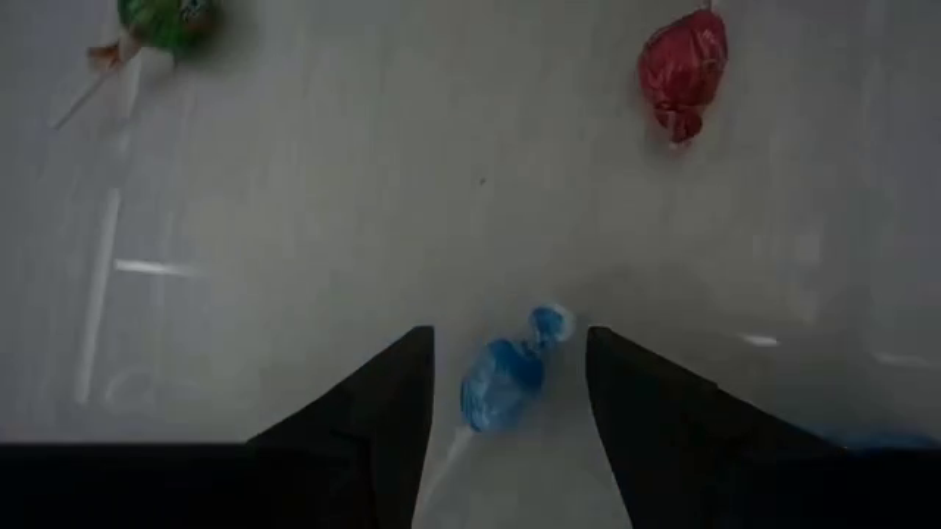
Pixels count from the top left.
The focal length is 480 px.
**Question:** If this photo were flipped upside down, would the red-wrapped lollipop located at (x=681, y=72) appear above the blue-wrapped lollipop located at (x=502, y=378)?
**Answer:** no

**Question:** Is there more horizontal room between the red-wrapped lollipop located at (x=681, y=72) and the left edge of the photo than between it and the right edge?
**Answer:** yes

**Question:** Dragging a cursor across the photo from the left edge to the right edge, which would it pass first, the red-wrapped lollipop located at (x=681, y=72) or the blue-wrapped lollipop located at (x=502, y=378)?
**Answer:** the blue-wrapped lollipop

